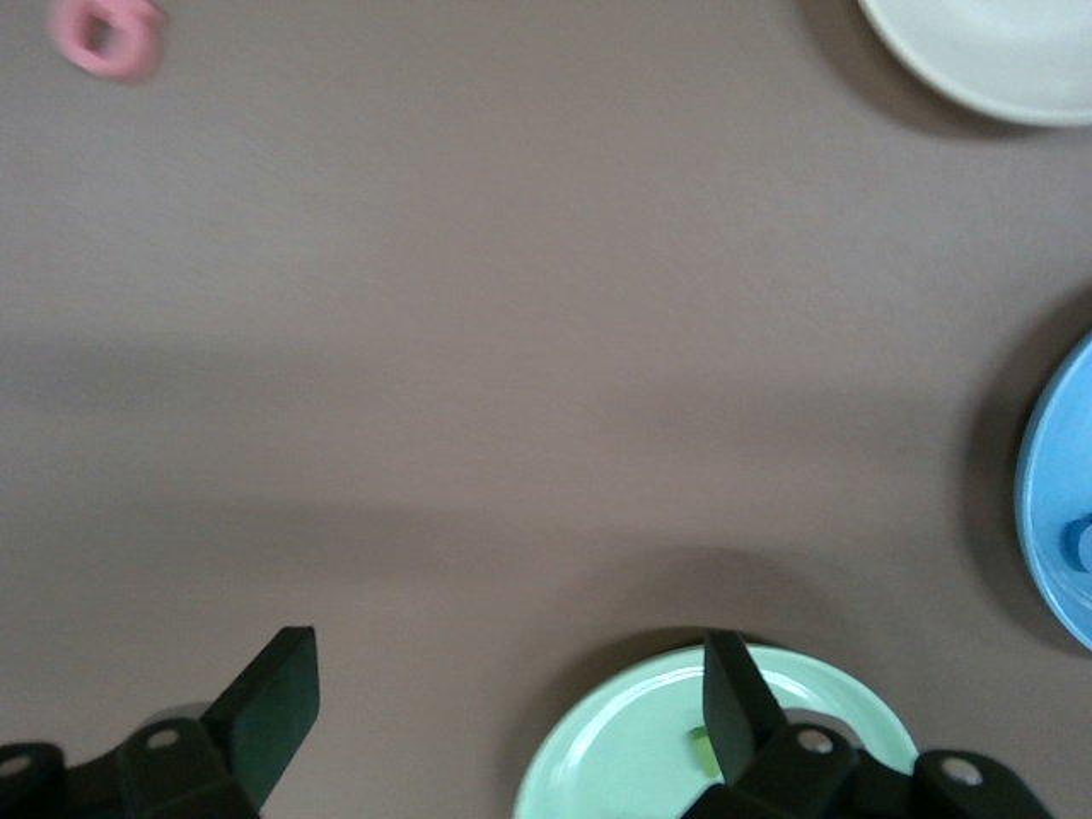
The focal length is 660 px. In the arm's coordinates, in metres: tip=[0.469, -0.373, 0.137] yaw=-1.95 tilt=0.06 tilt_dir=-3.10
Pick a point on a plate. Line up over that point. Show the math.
Plate: at (1007, 58)
Going straight down, the gripper lands at: (521, 506)
Offset right in the picture ~ 0.207 m
Offset up in the picture ~ 0.189 m
Picture right, in the arm's axes = (cos(yaw), sin(yaw)) = (cos(-1.95), sin(-1.95)) = (-0.370, -0.929)
Picture up, in the arm's axes = (-sin(yaw), cos(yaw)) = (0.929, -0.370)
Move = offset right * picture right + offset up * picture up = 0.207 * (-0.370, -0.929) + 0.189 * (0.929, -0.370) = (0.099, -0.262) m
Goal = tip + move = (0.469, -0.373) + (0.099, -0.262) = (0.568, -0.635) m
Distance to move = sqrt(0.099**2 + (-0.262)**2) = 0.280 m
Lined up before the move (within 0.02 m)? 0.280 >= 0.02, so no
